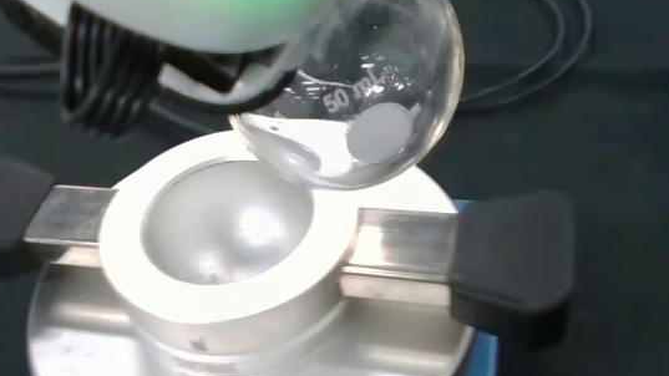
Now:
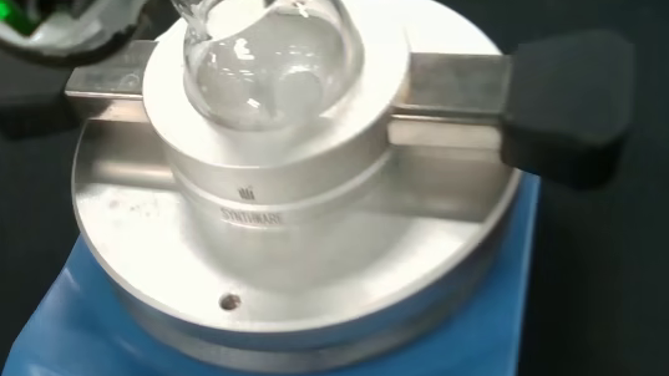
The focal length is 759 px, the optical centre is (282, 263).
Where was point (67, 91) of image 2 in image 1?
[26, 237]
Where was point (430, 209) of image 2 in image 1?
[386, 361]
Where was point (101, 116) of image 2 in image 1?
[60, 260]
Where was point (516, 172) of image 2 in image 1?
[468, 329]
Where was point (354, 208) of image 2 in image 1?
[309, 358]
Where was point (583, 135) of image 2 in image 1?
[530, 297]
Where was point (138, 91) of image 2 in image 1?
[95, 239]
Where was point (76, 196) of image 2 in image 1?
[32, 340]
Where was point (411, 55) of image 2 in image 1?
[360, 210]
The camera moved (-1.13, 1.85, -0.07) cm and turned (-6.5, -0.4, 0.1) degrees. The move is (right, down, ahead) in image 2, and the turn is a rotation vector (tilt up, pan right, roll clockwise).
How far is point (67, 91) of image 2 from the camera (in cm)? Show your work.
Same point in image 1: (26, 237)
Lens distortion: small
Corrected for the turn = (26, 237) rotated by (6.5, 0.4, -0.1) degrees = (29, 151)
Shift in y = 151 - 91 = 60 px
Pixels from centre = 151 - 263 = -112 px
Depth = (focal length * move down - pixels from centre * move ahead) / shift = (759 * 1.85 - (-112) * (-0.07)) / 60 = (1404.15 - 7.84) / 60 = 1396.31 / 60 = 23.3 cm
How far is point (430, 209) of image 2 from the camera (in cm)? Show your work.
Same point in image 1: (386, 361)
Lens distortion: small
Corrected for the turn = (386, 361) rotated by (6.5, 0.4, -0.1) degrees = (391, 274)
Shift in y = 274 - 209 = 65 px
Pixels from centre = 274 - 263 = 11 px
Depth = (focal length * move down - pixels from centre * move ahead) / shift = (759 * 1.85 - 11 * (-0.07)) / 65 = (1404.15 - (-0.77)) / 65 = 1404.92 / 65 = 21.6 cm
